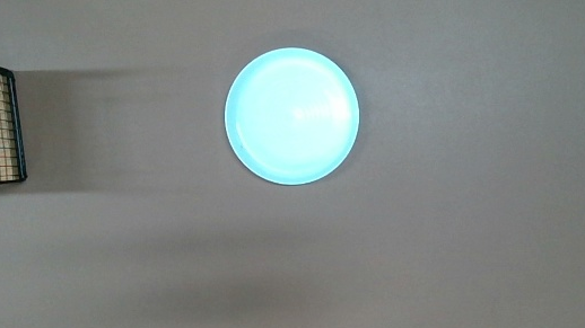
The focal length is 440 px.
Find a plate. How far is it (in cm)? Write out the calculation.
Pixel: (293, 106)
Endpoints: (291, 47), (291, 184)
Apparent span = 184 − 47 = 137 px
Real span ≈ 18.8 cm
Distance = focal length × real span ÷ apparent span = 440 × 18.8 ÷ 137 = 60.4 cm
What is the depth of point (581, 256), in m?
0.632
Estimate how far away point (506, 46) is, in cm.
59.0
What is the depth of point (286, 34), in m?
0.599
